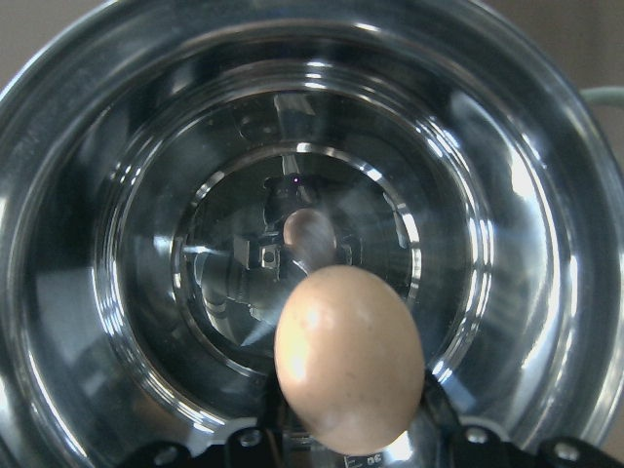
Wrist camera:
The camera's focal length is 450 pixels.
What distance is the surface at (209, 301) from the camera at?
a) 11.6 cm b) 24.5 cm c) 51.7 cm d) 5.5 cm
b) 24.5 cm
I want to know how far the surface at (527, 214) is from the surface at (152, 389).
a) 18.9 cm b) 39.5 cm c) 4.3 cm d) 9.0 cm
a) 18.9 cm
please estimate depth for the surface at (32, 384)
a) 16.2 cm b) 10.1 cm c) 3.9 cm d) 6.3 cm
a) 16.2 cm
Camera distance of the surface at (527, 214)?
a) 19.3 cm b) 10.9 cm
a) 19.3 cm
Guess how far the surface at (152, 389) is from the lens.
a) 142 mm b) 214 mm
b) 214 mm
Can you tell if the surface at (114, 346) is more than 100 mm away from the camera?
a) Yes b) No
a) Yes
